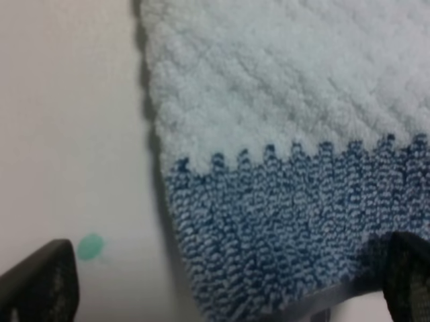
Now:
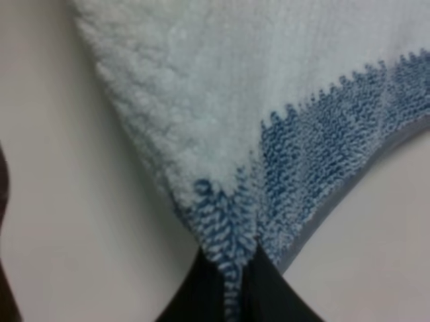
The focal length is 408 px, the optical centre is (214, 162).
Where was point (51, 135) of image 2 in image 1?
out of view
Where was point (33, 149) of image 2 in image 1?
out of view
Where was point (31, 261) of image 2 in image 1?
out of view
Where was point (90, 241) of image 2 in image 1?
out of view
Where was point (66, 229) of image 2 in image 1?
out of view
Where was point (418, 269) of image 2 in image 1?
out of view
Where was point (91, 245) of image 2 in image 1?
out of view
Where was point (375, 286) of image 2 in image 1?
out of view
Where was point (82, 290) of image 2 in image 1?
out of view
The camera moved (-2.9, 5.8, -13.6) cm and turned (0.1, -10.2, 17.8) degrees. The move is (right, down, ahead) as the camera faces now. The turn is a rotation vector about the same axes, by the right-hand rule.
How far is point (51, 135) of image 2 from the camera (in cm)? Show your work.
Same point in image 1: out of view, so can't triangulate
Depth ≈ 21.4 cm
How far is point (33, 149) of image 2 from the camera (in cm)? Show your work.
Same point in image 1: out of view, so can't triangulate
Depth ≈ 21.4 cm
